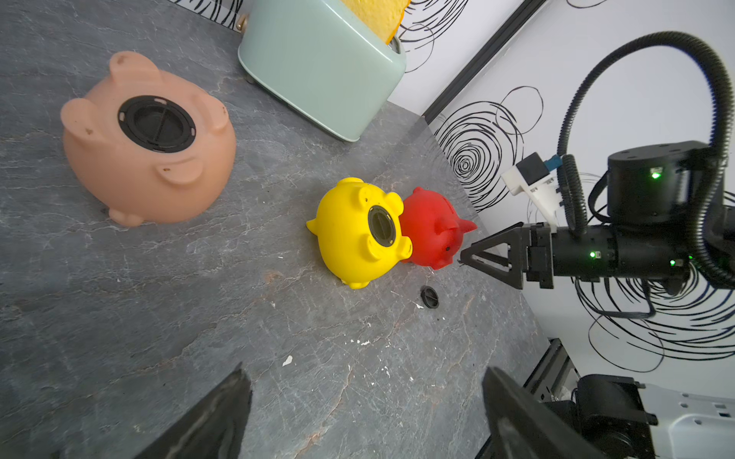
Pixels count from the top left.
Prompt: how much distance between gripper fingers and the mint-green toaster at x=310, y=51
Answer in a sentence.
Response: The mint-green toaster at x=310, y=51 lies roughly 39.9 cm from the fingertips.

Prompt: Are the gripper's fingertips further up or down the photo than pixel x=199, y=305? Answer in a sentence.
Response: In the photo, the gripper's fingertips appear further down.

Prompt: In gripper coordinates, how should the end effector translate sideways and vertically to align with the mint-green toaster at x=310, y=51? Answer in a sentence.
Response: In the tool frame, pointing the fingers straight at the mint-green toaster at x=310, y=51 calls for a shift of 7.7 cm left and 13.7 cm up.

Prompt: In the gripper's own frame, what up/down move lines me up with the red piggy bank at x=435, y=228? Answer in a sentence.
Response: The up/down offset of the red piggy bank at x=435, y=228 from the tool axis, in the gripper frame, is 7.9 cm down.

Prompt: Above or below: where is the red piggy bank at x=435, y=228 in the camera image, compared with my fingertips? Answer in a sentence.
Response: In the camera image, the red piggy bank at x=435, y=228 is above the fingertips.

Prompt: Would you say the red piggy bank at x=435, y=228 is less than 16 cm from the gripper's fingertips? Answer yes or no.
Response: No

